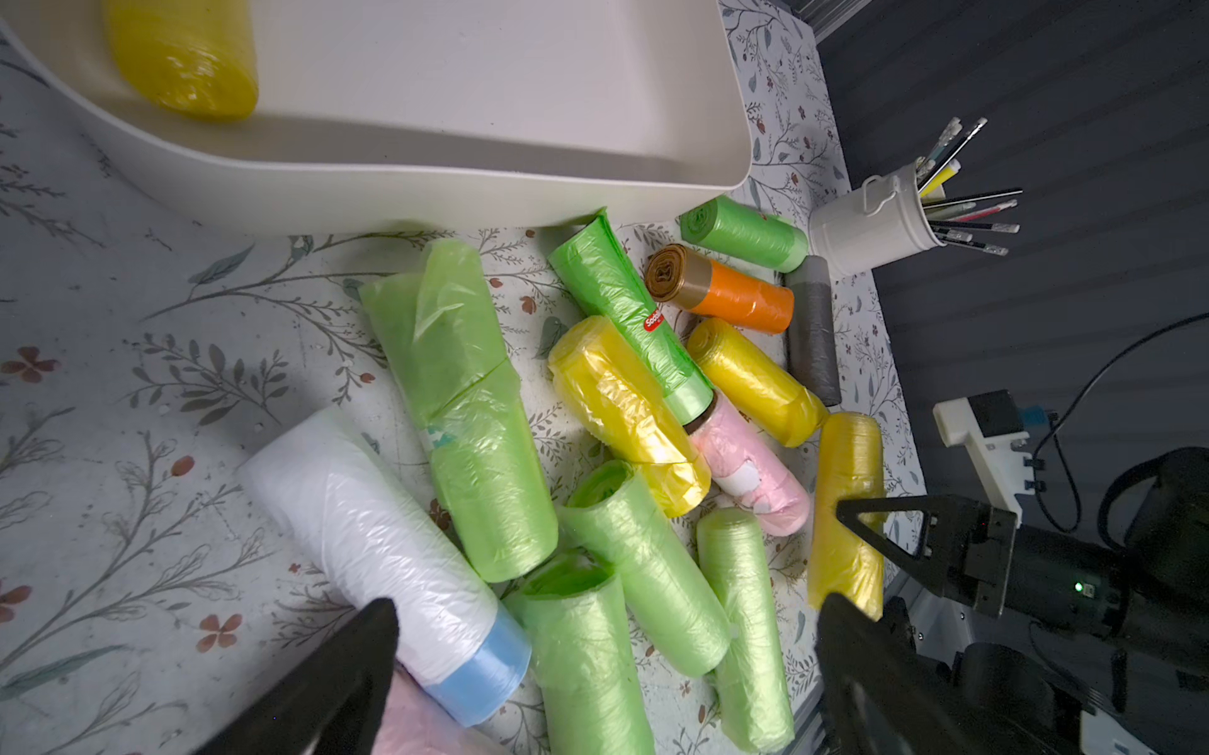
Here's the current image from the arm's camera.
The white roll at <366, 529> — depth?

Close to 17.0 centimeters.

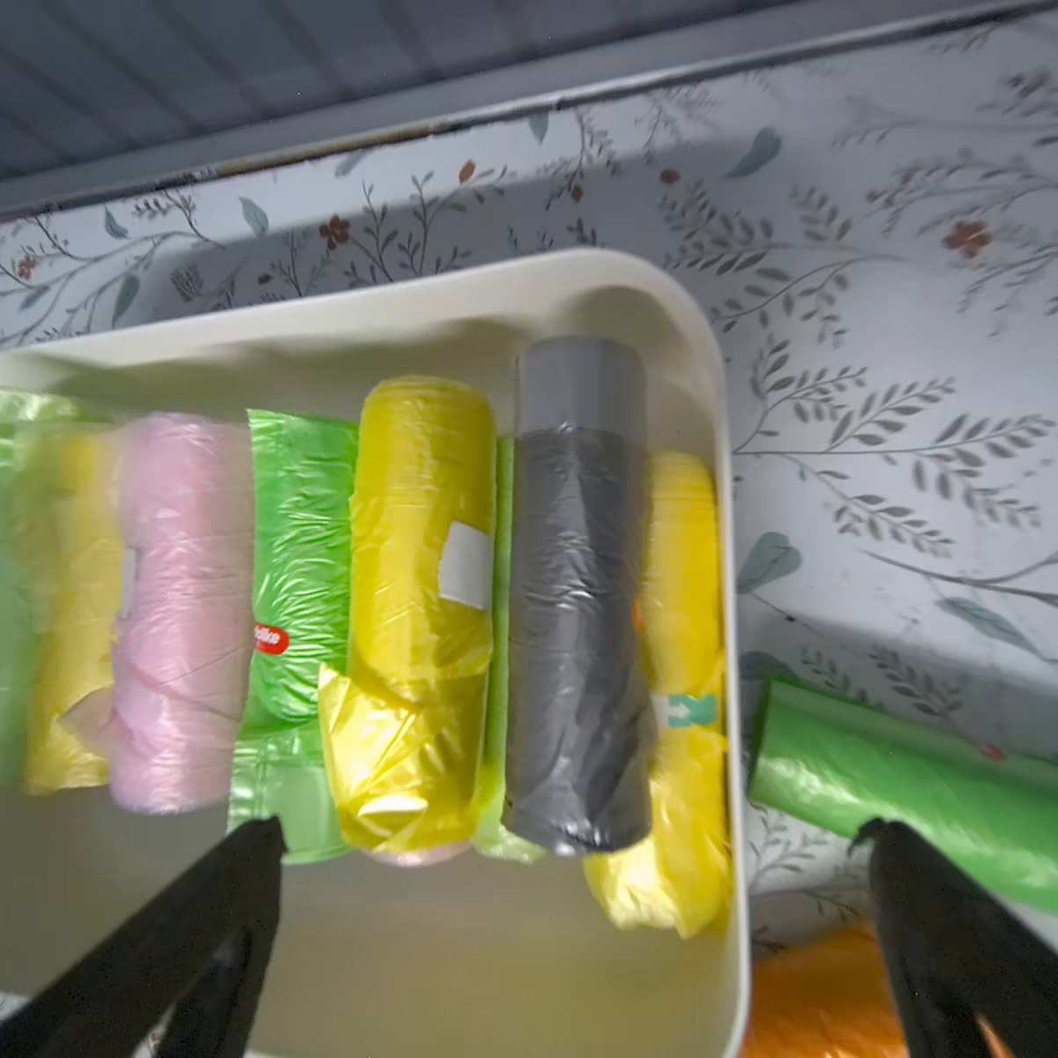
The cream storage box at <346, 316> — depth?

Close to 23.3 centimeters.

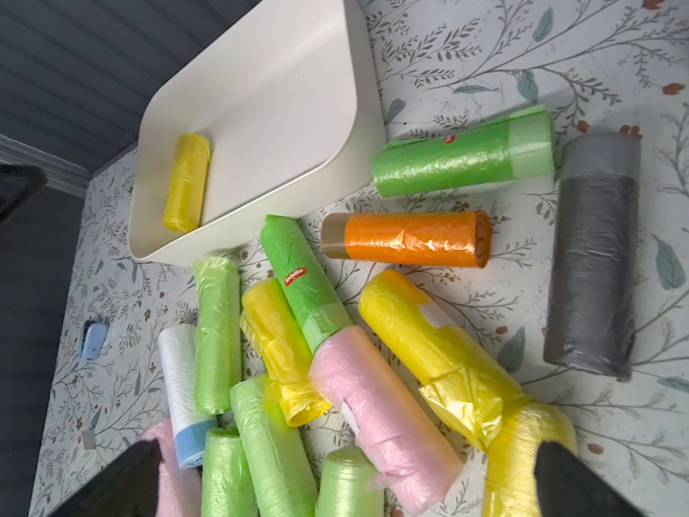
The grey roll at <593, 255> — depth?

Close to 23.8 centimeters.

